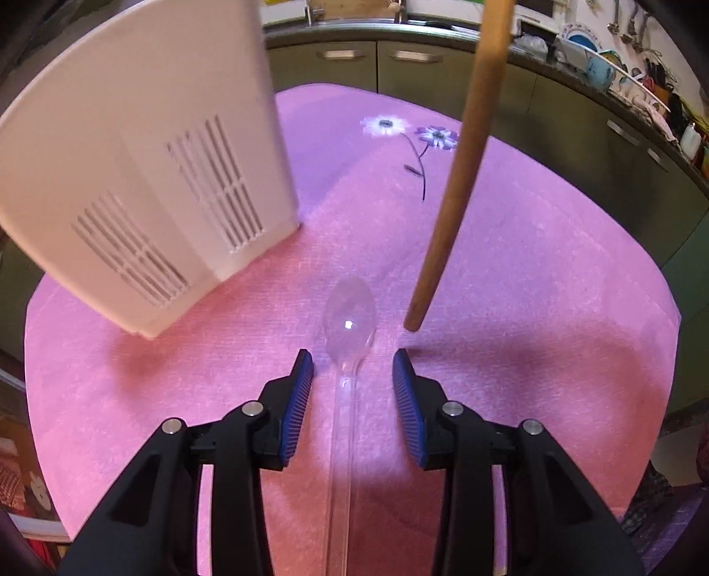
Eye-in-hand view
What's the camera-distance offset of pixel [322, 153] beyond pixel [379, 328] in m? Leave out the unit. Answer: 0.085
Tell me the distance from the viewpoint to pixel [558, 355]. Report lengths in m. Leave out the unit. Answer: 0.123
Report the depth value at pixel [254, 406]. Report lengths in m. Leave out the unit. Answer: 0.076
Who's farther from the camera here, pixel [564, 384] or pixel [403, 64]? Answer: pixel [403, 64]
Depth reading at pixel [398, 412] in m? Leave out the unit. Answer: 0.118
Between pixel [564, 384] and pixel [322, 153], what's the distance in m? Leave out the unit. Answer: 0.257
